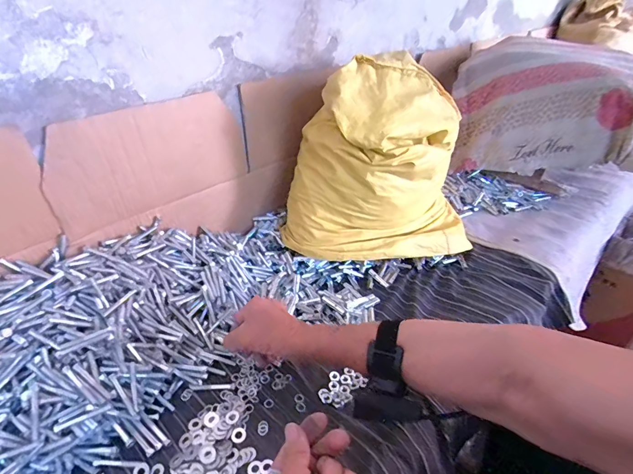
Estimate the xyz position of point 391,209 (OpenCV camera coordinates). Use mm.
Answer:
(129, -47, 628)

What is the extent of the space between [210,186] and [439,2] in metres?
0.700

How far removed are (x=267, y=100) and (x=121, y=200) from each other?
0.304 metres

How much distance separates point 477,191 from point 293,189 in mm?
502

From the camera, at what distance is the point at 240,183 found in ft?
2.303

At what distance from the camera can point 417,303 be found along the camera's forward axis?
1.977 ft

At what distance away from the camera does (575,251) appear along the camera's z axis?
0.741 metres

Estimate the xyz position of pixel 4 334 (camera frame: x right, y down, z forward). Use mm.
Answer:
(-352, 110, 410)

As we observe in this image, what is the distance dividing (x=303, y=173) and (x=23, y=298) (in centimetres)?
44.4

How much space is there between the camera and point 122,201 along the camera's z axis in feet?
1.821

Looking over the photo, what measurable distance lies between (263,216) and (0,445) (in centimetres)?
51.0

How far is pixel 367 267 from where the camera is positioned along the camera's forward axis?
2.218 feet

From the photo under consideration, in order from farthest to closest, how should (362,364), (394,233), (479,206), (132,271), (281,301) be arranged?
(479,206) → (394,233) → (281,301) → (132,271) → (362,364)

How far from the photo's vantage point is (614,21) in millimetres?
1658

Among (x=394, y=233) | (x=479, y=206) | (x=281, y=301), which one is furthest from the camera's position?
(x=479, y=206)

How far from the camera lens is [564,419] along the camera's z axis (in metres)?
0.290

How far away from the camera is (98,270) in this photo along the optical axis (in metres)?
0.510

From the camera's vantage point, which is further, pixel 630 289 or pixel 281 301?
pixel 630 289

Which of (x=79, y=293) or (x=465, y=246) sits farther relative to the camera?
(x=465, y=246)

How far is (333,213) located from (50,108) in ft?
1.392

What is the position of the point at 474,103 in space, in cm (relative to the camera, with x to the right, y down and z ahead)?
(38.9, -33.0, 89.8)

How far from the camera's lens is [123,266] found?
0.526 m
